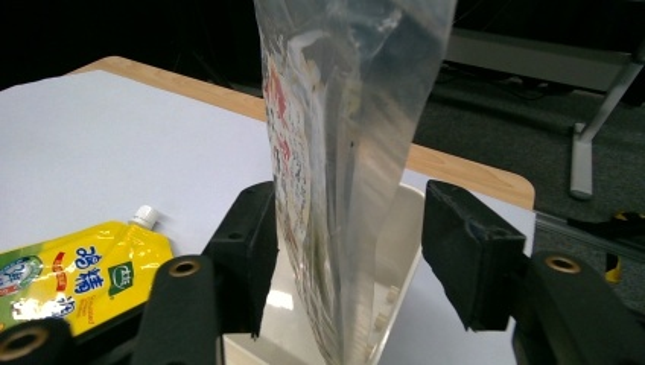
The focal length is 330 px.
Between the spot at pixel 472,117 and the spot at pixel 504,201, the one closer to the camera is the spot at pixel 504,201.
Looking through the camera, the spot at pixel 498,117 is about sixty-five inches away.
From where the picture was taken, the spot at pixel 52,79 is about twenty-two inches away.
The camera's distance to the spot at pixel 75,180 comes out to fifteen inches.
